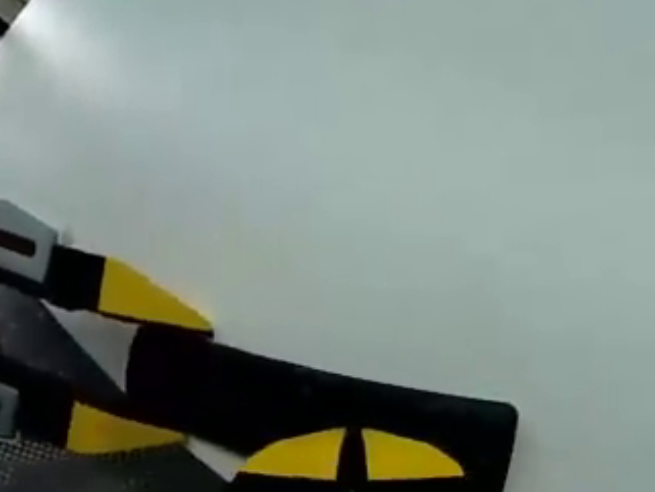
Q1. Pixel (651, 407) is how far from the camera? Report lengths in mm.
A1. 105

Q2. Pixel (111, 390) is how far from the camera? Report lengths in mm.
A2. 177

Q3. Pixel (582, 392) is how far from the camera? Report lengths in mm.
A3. 117

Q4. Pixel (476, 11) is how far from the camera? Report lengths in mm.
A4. 184

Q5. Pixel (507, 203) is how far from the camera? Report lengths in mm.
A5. 148

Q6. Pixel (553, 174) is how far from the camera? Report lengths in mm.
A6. 145

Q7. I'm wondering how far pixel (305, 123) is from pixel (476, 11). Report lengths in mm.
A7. 105

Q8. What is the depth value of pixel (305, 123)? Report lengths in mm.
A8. 195

